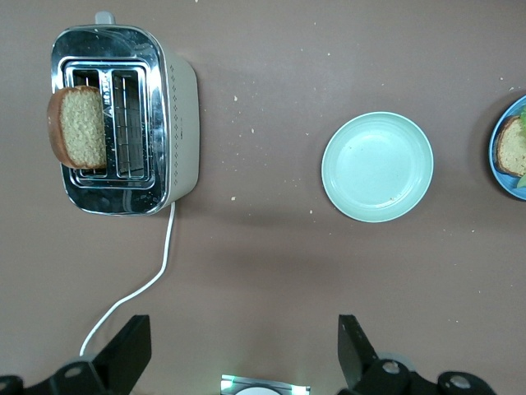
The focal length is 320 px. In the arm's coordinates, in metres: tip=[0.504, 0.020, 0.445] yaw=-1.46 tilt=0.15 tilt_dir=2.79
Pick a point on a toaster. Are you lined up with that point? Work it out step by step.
Toaster: pixel (146, 84)
Going straight down, the gripper lands at: (276, 180)
Offset right in the image ≈ -0.159 m
Offset up in the image ≈ 0.156 m
Image right, in the arm's axes = (cos(yaw), sin(yaw)) = (cos(-1.46), sin(-1.46)) = (0.111, -0.994)
Image up, in the arm's axes = (-sin(yaw), cos(yaw)) = (0.994, 0.111)
Move = offset right * image right + offset up * image up = -0.159 * (0.111, -0.994) + 0.156 * (0.994, 0.111) = (0.137, 0.175) m
New position = tip + move = (0.504, 0.020) + (0.137, 0.175) = (0.641, 0.195) m
Distance to move = sqrt(0.137^2 + 0.175^2) = 0.222 m
Lined up (within 0.02 m)? 0.222 >= 0.02, so no
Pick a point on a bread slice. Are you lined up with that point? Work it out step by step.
Bread slice: pixel (76, 123)
Going straight down, the gripper lands at: (276, 180)
Offset right in the image ≈ -0.243 m
Offset up in the image ≈ 0.107 m
Image right, in the arm's axes = (cos(yaw), sin(yaw)) = (cos(-1.46), sin(-1.46)) = (0.111, -0.994)
Image up, in the arm's axes = (-sin(yaw), cos(yaw)) = (0.994, 0.111)
Move = offset right * image right + offset up * image up = -0.243 * (0.111, -0.994) + 0.107 * (0.994, 0.111) = (0.079, 0.253) m
New position = tip + move = (0.504, 0.020) + (0.079, 0.253) = (0.583, 0.273) m
Distance to move = sqrt(0.079^2 + 0.253^2) = 0.265 m
Lined up (within 0.02 m)? 0.265 >= 0.02, so no
